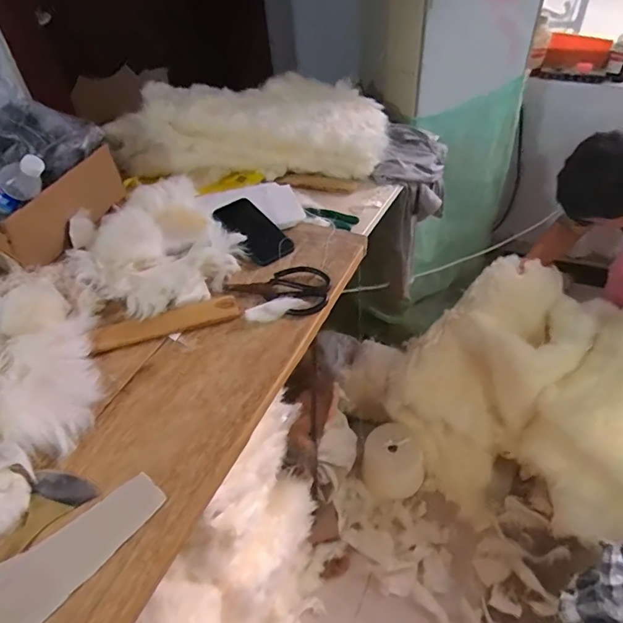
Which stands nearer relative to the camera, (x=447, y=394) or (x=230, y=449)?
(x=230, y=449)

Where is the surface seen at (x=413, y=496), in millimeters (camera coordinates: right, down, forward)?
(310, 561, 1407)

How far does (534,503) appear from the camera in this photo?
53.81 inches

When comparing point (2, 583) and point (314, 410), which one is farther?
point (314, 410)

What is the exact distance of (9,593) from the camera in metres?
0.455

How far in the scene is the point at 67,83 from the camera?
1.407m

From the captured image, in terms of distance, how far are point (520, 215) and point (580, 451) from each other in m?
1.064

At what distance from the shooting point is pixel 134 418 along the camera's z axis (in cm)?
60.3

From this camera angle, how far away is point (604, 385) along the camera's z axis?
3.826ft

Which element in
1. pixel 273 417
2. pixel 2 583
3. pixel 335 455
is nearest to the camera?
pixel 2 583

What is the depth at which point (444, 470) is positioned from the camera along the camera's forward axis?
4.717ft

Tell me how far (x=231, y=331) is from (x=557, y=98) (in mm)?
1628

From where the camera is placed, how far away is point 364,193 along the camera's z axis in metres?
1.054

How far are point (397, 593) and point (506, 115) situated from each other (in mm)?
1478

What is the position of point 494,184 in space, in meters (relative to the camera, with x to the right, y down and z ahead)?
(0.659, -0.457, 1.668)

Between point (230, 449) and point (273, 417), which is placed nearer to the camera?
point (230, 449)

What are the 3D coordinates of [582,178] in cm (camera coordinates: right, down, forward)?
(63.3, -31.0, 108.5)

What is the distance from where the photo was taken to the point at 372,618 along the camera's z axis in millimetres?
1204

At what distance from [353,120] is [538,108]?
997 millimetres

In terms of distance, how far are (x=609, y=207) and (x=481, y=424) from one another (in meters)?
0.712

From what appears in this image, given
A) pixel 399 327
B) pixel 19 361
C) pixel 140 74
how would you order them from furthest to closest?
pixel 399 327 > pixel 140 74 > pixel 19 361

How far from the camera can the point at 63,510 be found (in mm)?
519

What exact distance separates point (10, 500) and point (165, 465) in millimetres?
165
